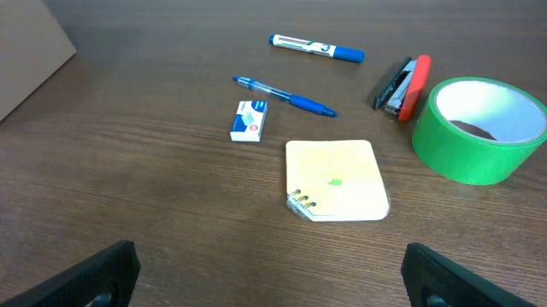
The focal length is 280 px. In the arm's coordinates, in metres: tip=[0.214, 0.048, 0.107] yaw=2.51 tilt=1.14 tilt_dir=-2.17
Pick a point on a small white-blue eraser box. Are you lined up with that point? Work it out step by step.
Small white-blue eraser box: pixel (249, 120)
Where the gripper would land, going straight down: below the image
Gap right in the image: about -0.033 m
Gap up in the image: about 0.182 m
Image right, in the arm's axes = (cos(yaw), sin(yaw)) = (cos(2.51), sin(2.51)) = (-0.807, 0.590)
Image up, in the arm's axes = (-sin(yaw), cos(yaw)) = (-0.590, -0.807)
Move = gap right * image right + gap up * image up = -0.033 * (-0.807, 0.590) + 0.182 * (-0.590, -0.807) = (-0.081, -0.166) m
Target = tip + move = (0.214, 0.048) + (-0.081, -0.166) = (0.133, -0.118) m
Distance to move = sqrt((-0.081)^2 + (-0.166)^2) = 0.185 m
Lined up (within 0.02 m)? 0.185 >= 0.02, so no
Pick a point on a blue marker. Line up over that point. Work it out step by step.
Blue marker: pixel (316, 48)
Where the gripper would land, going straight down: below the image
Gap right in the image: about 0.053 m
Gap up in the image: about 0.326 m
Image right, in the arm's axes = (cos(yaw), sin(yaw)) = (cos(2.51), sin(2.51)) = (-0.807, 0.590)
Image up, in the arm's axes = (-sin(yaw), cos(yaw)) = (-0.590, -0.807)
Move = gap right * image right + gap up * image up = 0.053 * (-0.807, 0.590) + 0.326 * (-0.590, -0.807) = (-0.235, -0.232) m
Target = tip + move = (0.214, 0.048) + (-0.235, -0.232) = (-0.021, -0.184) m
Distance to move = sqrt((-0.235)^2 + (-0.232)^2) = 0.330 m
Lined up before moving (within 0.02 m)? 0.330 >= 0.02, so no
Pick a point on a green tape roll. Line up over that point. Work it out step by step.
Green tape roll: pixel (478, 128)
Where the gripper would land, going straight down: below the image
Gap right in the image: about 0.203 m
Gap up in the image: about 0.168 m
Image right, in the arm's axes = (cos(yaw), sin(yaw)) = (cos(2.51), sin(2.51)) = (-0.807, 0.590)
Image up, in the arm's axes = (-sin(yaw), cos(yaw)) = (-0.590, -0.807)
Move = gap right * image right + gap up * image up = 0.203 * (-0.807, 0.590) + 0.168 * (-0.590, -0.807) = (-0.263, -0.016) m
Target = tip + move = (0.214, 0.048) + (-0.263, -0.016) = (-0.049, 0.032) m
Distance to move = sqrt((-0.263)^2 + (-0.016)^2) = 0.263 m
Lined up before moving (within 0.02 m)? 0.263 >= 0.02, so no
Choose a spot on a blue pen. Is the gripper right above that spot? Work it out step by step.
Blue pen: pixel (284, 95)
Where the gripper would land, going straight down: below the image
Gap right in the image: about 0.005 m
Gap up in the image: about 0.230 m
Image right, in the arm's axes = (cos(yaw), sin(yaw)) = (cos(2.51), sin(2.51)) = (-0.807, 0.590)
Image up, in the arm's axes = (-sin(yaw), cos(yaw)) = (-0.590, -0.807)
Move = gap right * image right + gap up * image up = 0.005 * (-0.807, 0.590) + 0.230 * (-0.590, -0.807) = (-0.140, -0.183) m
Target = tip + move = (0.214, 0.048) + (-0.140, -0.183) = (0.074, -0.135) m
Distance to move = sqrt((-0.140)^2 + (-0.183)^2) = 0.230 m
Lined up (within 0.02 m)? 0.230 >= 0.02, so no
